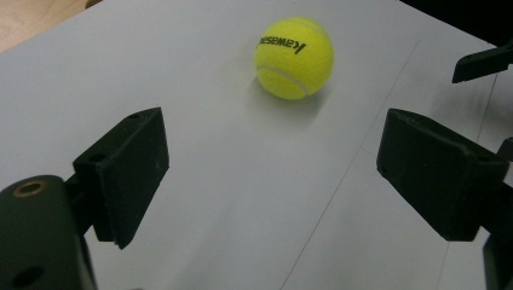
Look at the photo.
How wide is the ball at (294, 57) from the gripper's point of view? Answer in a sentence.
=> A gripper closing on the ball at (294, 57) needs an opening of about 6.3 cm.
